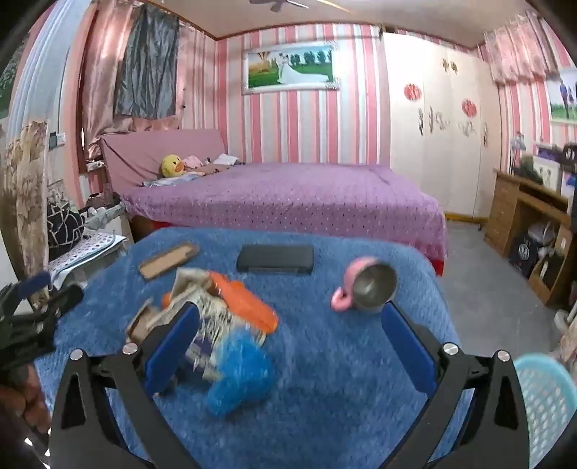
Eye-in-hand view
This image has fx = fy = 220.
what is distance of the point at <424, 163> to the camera approx. 1.937 m
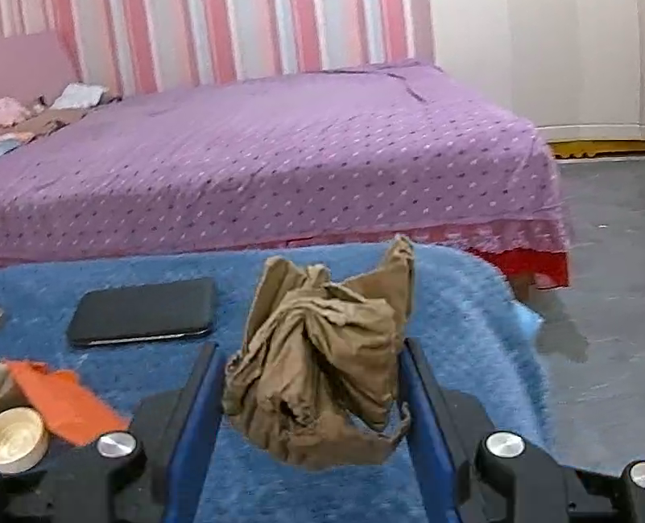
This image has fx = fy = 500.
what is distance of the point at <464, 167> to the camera approx. 1.016 m
